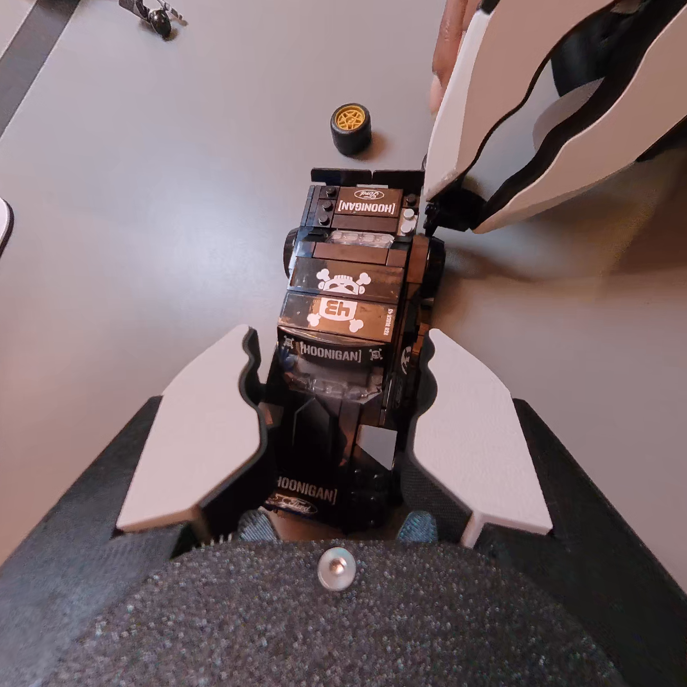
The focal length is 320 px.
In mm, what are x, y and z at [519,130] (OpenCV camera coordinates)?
(102, -124, 188)

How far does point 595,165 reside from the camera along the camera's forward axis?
0.115 metres

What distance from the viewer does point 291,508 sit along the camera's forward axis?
124 mm

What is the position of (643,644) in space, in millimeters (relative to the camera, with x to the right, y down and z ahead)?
(43, 43, 44)

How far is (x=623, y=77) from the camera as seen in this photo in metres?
0.102

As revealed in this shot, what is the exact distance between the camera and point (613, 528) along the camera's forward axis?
0.192 ft

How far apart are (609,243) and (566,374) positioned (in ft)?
0.242

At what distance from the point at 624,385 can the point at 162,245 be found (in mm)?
263

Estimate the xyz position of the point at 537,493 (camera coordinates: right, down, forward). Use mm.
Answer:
(40, 31, 64)

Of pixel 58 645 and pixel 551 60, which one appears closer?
pixel 58 645

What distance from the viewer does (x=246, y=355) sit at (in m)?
0.105

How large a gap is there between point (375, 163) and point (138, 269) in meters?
0.161

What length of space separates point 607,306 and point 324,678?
0.186 m

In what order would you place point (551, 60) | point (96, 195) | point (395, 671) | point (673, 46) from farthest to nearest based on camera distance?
point (96, 195) → point (551, 60) → point (673, 46) → point (395, 671)

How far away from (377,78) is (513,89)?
14.6 centimetres

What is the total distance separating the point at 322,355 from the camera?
0.130 metres

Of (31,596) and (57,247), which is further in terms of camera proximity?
(57,247)

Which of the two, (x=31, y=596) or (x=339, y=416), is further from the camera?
(x=339, y=416)

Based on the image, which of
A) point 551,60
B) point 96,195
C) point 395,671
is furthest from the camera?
point 96,195

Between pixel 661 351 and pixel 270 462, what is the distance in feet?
0.596

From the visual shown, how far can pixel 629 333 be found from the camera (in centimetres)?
15.1

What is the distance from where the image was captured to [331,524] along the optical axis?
12.2cm

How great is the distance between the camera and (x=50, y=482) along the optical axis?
0.169m
